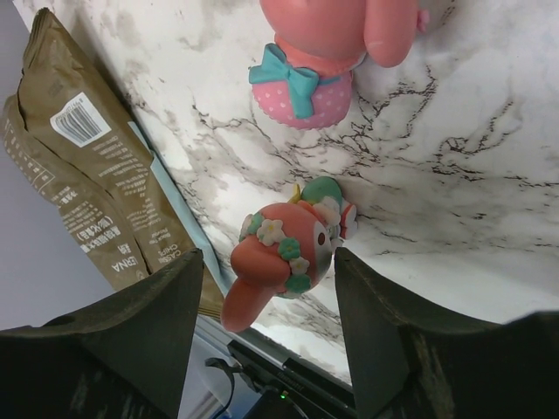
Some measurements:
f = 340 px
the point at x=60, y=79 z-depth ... 9.9 inches.
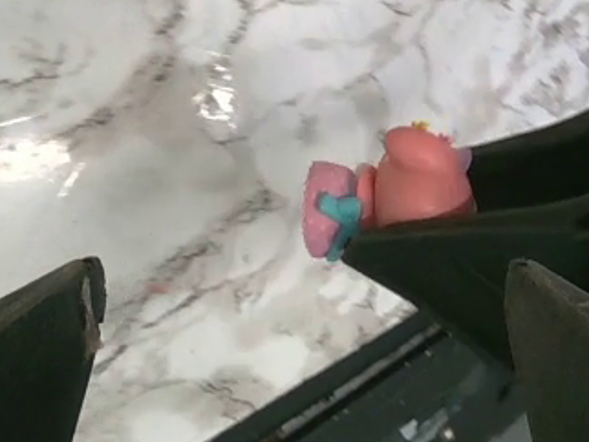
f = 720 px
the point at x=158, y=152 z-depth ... 11.9 inches.
